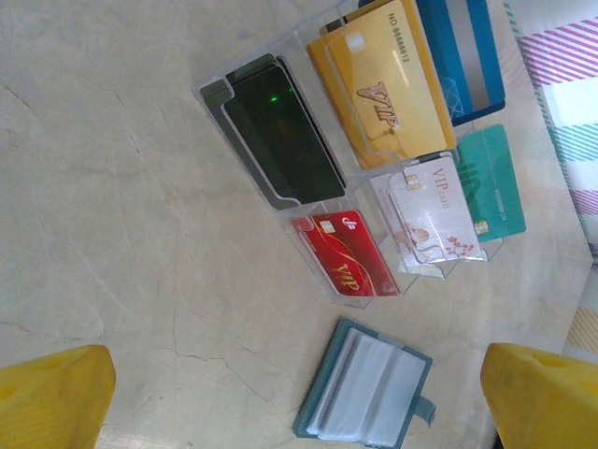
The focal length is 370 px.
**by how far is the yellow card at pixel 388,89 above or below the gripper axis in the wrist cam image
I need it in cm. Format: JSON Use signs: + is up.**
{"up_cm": 5.1}

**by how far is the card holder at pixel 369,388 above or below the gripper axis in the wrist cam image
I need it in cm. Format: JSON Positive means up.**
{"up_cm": -21.2}

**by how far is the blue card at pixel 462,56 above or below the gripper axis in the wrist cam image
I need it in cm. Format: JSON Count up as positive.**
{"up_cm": 6.8}

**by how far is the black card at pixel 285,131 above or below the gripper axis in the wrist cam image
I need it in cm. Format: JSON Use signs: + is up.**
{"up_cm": 2.9}

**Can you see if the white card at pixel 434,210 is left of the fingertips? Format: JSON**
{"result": false}

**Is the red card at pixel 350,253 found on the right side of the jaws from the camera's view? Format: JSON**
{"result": true}

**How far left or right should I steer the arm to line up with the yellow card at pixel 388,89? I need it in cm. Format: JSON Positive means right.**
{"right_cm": 5.2}

